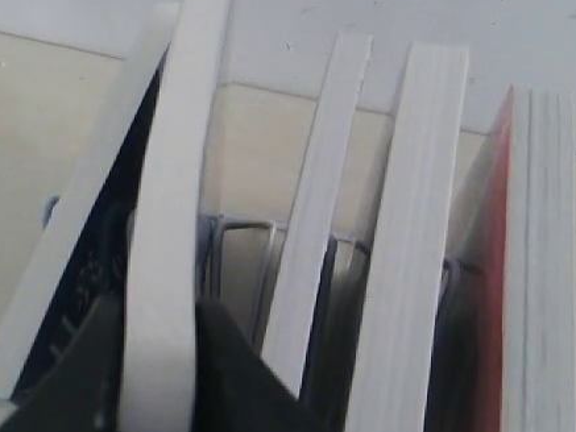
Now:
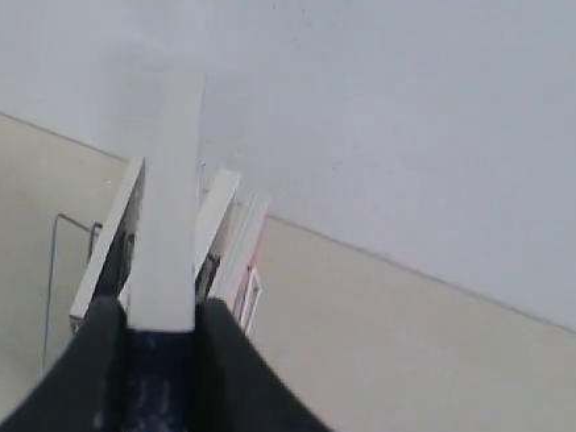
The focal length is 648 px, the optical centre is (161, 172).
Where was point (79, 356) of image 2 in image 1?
on the gripper
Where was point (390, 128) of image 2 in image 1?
out of view
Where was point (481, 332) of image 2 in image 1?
out of view
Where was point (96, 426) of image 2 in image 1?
on the gripper
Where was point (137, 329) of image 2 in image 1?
moved
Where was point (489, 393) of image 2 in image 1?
out of view
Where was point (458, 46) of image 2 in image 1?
out of view
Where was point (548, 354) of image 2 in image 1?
out of view
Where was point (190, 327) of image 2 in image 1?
on the gripper
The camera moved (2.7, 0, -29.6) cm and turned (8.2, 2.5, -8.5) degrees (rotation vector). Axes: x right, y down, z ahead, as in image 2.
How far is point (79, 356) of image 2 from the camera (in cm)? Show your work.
Match in image 1: it moves with the camera, so can't triangulate
Estimated depth: about 9.2 cm
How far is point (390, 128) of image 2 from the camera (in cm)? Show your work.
Match in image 1: out of view, so can't triangulate
Estimated depth: about 56.6 cm
